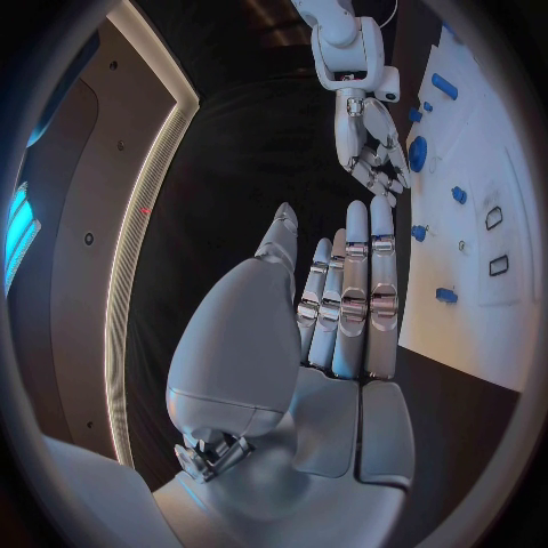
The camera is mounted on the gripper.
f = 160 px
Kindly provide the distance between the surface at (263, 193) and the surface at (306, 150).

10.9 inches

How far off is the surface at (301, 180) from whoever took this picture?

25.1 inches

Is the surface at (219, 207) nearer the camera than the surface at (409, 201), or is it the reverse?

the surface at (409, 201)

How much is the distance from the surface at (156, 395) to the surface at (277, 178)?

49.3 inches

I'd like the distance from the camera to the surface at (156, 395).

27.9 inches

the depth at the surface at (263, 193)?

27.0 inches

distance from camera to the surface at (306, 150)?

25.7 inches

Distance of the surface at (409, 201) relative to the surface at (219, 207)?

30.9 inches

